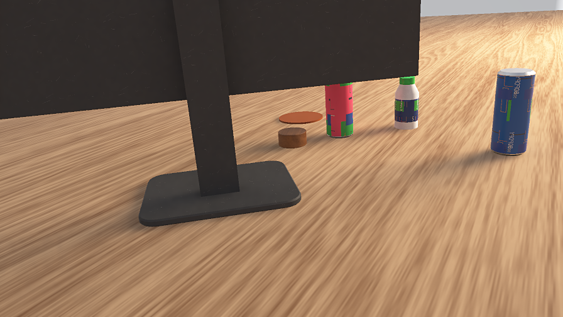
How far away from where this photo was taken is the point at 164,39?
567 millimetres

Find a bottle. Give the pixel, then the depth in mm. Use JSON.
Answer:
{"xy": [406, 104], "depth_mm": 868}

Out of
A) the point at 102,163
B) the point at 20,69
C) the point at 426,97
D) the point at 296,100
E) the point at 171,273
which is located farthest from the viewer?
the point at 296,100

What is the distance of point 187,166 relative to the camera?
0.771 meters

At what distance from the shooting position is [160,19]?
0.558 m

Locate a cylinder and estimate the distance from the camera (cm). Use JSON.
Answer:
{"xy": [292, 138], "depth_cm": 81.5}

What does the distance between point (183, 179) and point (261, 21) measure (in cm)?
27.0

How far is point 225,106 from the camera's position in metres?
0.582

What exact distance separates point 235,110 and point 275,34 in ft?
1.903

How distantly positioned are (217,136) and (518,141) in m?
0.474

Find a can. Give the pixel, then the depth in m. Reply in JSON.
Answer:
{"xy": [339, 110], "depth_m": 0.838}

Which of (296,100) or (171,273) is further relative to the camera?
(296,100)

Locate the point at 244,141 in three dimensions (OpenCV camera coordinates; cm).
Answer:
(-7.4, -3.4, 88.5)

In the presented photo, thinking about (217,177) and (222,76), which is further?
(217,177)

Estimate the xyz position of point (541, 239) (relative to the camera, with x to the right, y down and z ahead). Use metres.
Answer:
(0.280, 0.087, 0.471)

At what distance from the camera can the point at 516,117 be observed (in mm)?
681

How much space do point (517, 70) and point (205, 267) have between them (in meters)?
0.560

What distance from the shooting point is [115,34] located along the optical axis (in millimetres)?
554

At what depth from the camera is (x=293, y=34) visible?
594 millimetres

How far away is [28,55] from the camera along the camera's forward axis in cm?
54.4

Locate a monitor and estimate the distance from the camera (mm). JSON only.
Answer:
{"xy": [200, 71], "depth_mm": 562}
